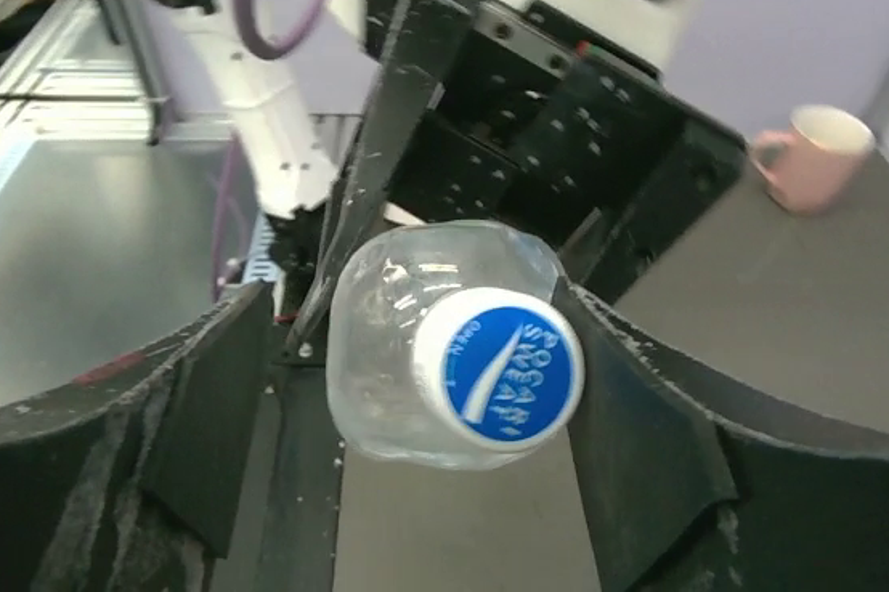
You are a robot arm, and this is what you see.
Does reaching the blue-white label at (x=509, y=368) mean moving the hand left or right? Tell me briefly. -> To line up with the blue-white label at (x=509, y=368), the gripper must shift right.
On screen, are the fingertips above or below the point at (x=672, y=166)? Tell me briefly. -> The fingertips appear below the point at (x=672, y=166) in the shot.
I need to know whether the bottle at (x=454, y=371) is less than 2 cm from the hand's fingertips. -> No.
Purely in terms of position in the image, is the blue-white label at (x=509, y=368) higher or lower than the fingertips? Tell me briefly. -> The blue-white label at (x=509, y=368) is lower in the image.
